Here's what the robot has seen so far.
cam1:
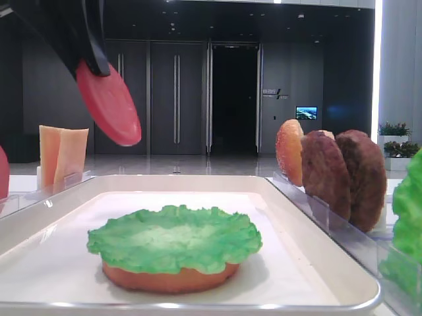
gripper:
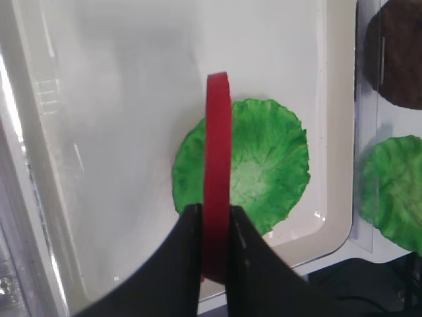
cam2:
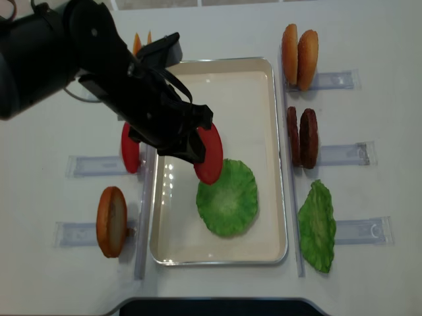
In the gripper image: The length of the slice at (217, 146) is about 6.7 cm.
